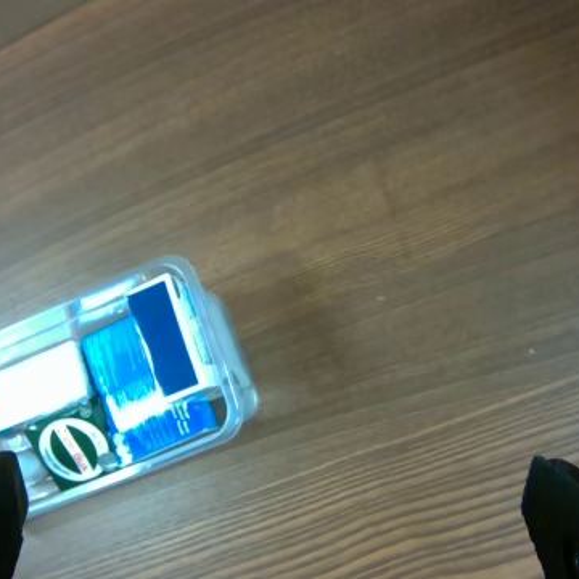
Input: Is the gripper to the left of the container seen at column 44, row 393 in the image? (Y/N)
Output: N
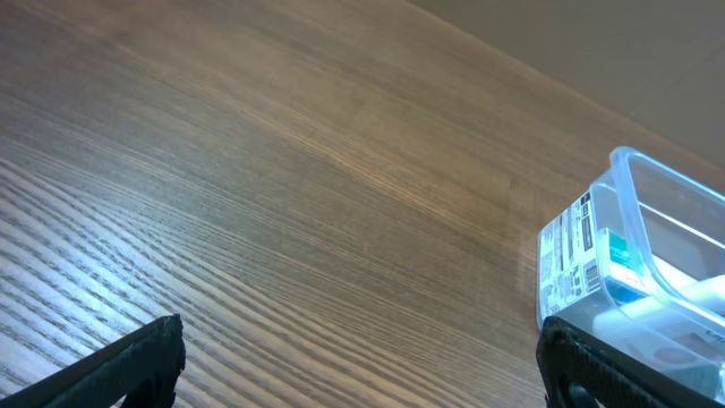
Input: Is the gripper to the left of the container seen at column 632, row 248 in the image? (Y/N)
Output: Y
